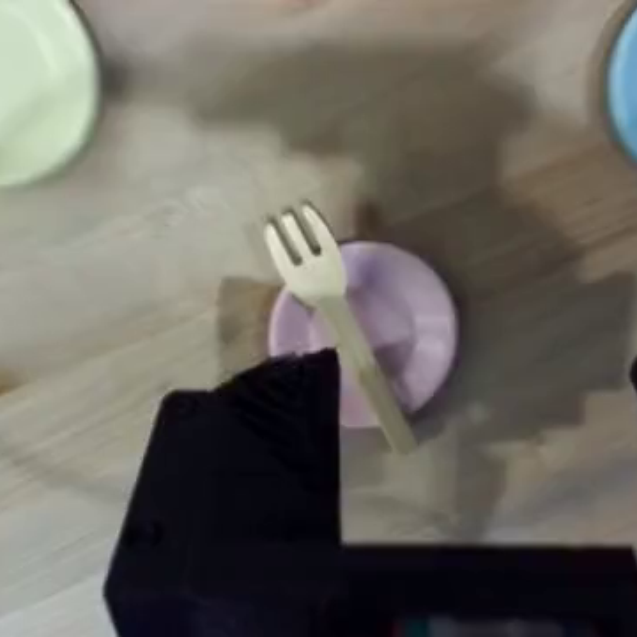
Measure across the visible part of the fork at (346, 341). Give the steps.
True size ≈ 11.2 cm
Endpoints: (285, 210), (398, 452)
Apparent size = √((398 − 285)² + (452 − 210)²) = 267 px
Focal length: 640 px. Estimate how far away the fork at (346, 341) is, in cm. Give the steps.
Distance = focal length × true size / apparent size = 640 × 11.2 / 267 = 26.8 cm
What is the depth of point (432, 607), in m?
0.09
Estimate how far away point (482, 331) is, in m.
0.29
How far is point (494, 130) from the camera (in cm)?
26.5
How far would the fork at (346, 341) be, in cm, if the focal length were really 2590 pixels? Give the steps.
Distance = focal length × true size / apparent size = 2590 × 11.2 / 267 = 108.6 cm
